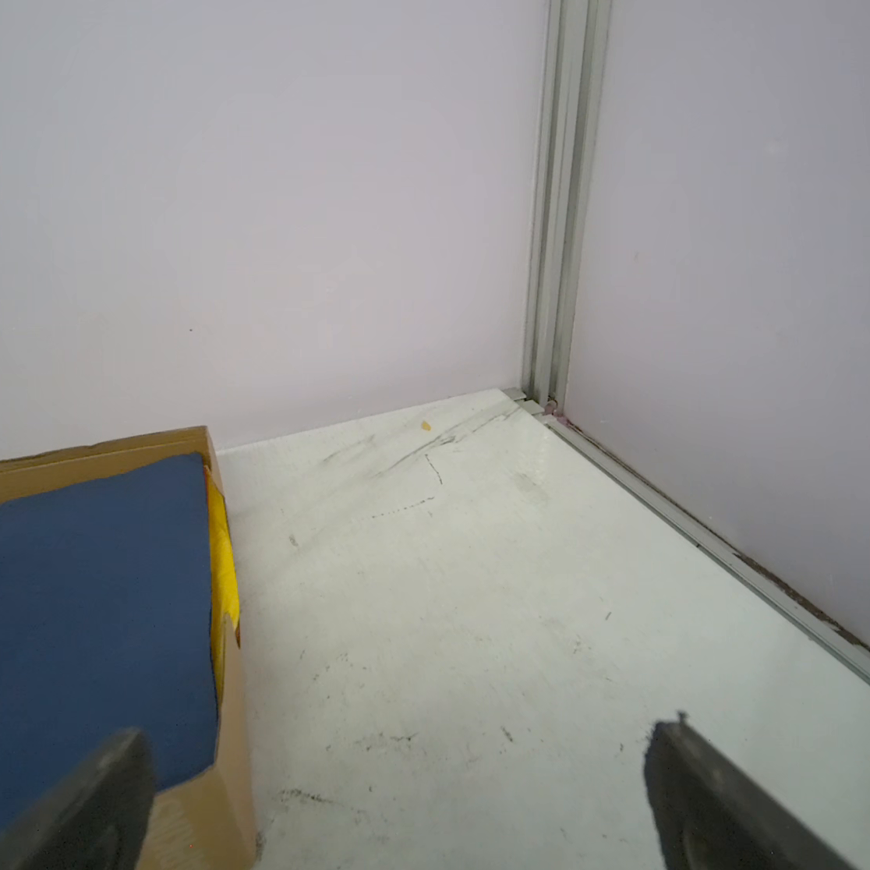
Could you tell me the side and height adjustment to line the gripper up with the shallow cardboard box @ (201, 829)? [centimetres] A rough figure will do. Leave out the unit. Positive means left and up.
(6, -8)

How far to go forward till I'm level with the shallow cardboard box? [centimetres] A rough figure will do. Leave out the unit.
3

